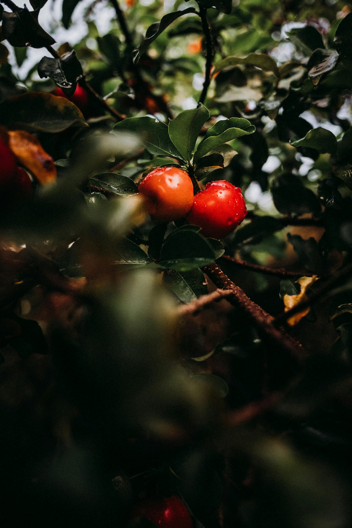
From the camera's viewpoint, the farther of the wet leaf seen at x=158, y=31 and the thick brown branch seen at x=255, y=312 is the wet leaf.
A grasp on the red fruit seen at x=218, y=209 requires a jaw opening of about 0.021 m.
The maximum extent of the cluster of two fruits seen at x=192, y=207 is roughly 0.042 m.
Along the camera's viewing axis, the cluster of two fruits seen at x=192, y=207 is 0.139 m out.
